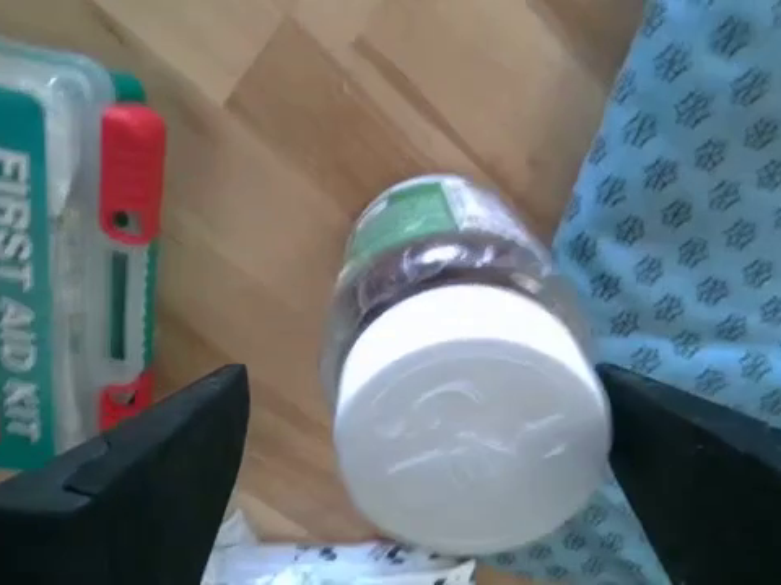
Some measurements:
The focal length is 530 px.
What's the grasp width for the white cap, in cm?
The white cap is approximately 5 centimeters in width.
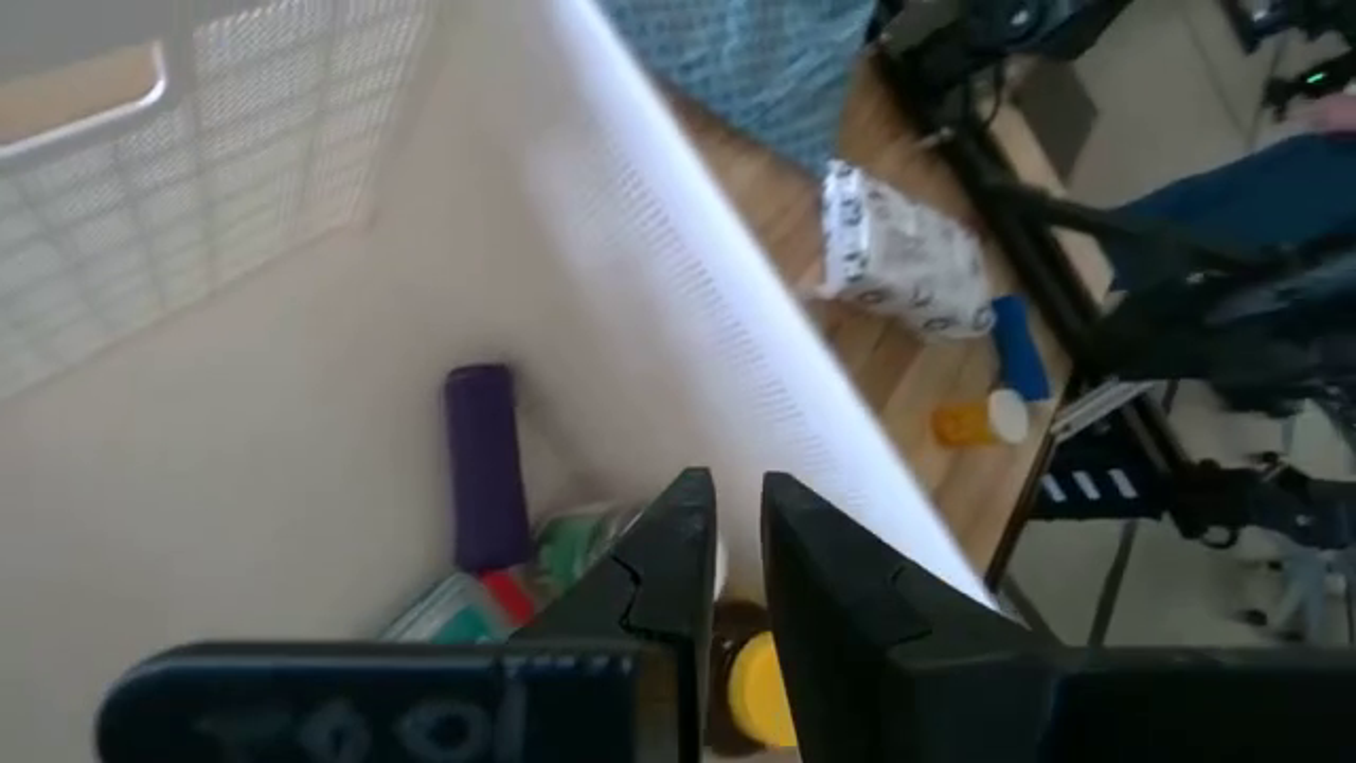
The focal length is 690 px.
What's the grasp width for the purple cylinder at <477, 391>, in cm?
The purple cylinder at <477, 391> is approximately 3 centimeters in width.
